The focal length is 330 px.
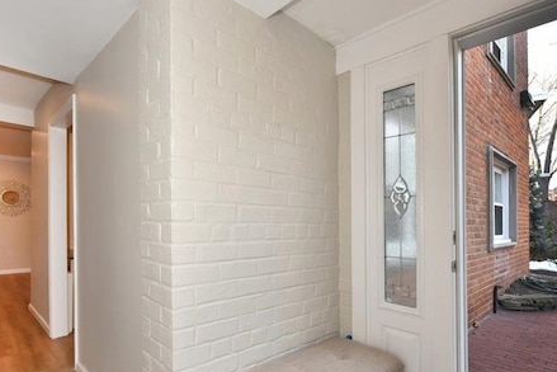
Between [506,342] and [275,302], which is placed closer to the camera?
[275,302]

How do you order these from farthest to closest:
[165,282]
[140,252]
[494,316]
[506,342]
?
[494,316]
[506,342]
[140,252]
[165,282]

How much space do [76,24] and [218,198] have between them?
4.62 ft

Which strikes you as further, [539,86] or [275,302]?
[539,86]

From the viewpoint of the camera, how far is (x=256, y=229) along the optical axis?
1.67m

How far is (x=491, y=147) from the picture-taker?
3751 millimetres

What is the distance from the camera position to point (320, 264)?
200cm

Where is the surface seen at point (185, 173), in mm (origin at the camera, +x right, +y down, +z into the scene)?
(-400, -48, 1425)

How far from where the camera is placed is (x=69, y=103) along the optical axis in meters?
2.80

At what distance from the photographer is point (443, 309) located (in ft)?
5.36

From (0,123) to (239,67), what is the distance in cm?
366

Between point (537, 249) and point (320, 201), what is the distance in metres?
2.88

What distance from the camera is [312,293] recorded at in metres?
1.93

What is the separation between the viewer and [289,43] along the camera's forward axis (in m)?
1.95

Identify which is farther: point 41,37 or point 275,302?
point 41,37

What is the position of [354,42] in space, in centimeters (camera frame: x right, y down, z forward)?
(47, -88, 213)

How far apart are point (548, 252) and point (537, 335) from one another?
0.81 metres

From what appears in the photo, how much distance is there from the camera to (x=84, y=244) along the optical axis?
238 cm

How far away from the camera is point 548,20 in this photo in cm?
159

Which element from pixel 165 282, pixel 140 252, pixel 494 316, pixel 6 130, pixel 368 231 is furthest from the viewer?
pixel 6 130

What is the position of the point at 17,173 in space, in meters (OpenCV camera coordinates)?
(-5.73, -0.25, 7.18)

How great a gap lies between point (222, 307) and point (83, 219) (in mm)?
1546

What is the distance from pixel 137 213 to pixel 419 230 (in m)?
1.50
